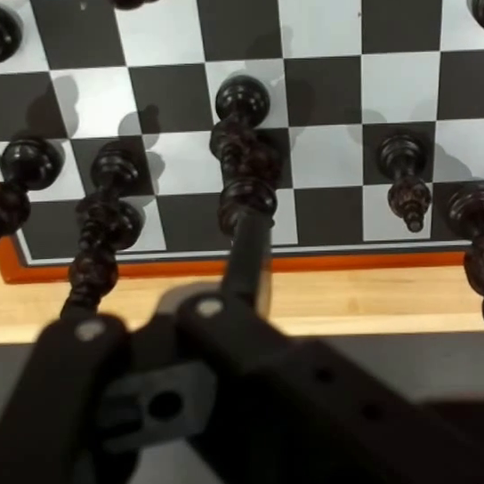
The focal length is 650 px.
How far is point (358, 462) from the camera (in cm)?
7.6
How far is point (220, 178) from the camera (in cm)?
36.4
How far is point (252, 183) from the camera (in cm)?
31.1
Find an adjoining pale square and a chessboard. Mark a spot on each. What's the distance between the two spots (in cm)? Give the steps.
Adjoining pale square: pixel (399, 75), depth ≈ 33.3 cm
Chessboard: pixel (324, 11), depth ≈ 31.6 cm
Gap across the image ≈ 4.7 cm
Depth gap = 33.3 − 31.6 = 1.7 cm
Distance = √(gap across the image² + depth gap²) = √(4.7² + 1.7²) = 5.0 cm
